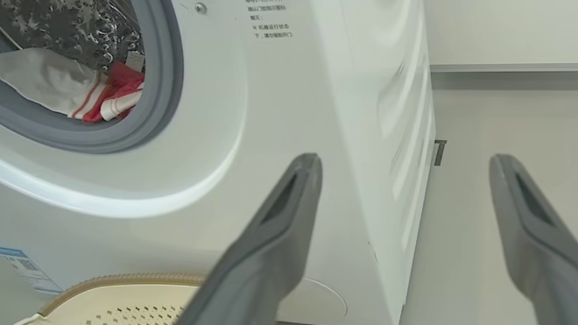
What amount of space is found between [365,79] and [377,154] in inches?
3.16

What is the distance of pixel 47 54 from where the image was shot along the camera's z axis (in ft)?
1.868

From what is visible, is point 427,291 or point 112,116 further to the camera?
point 427,291

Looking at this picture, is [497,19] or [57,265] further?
[497,19]

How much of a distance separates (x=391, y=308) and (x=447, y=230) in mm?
207

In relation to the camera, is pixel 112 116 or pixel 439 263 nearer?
pixel 112 116

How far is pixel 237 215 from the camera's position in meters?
0.455

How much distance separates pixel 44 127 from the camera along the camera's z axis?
0.504 meters

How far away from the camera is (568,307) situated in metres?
0.060

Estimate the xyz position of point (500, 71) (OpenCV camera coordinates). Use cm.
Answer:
(45.9, -19.8, 86.4)

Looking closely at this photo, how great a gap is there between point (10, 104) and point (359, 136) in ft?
1.230

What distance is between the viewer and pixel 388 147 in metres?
0.454

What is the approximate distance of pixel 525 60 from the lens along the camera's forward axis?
0.818m

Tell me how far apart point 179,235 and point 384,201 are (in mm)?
225

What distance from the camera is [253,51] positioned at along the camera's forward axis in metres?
0.318

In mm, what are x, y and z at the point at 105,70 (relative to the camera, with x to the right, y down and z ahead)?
(-260, -135, 681)

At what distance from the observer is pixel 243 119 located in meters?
0.367

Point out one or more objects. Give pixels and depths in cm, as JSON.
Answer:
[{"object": "clothes", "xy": [65, 85], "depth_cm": 55.7}]
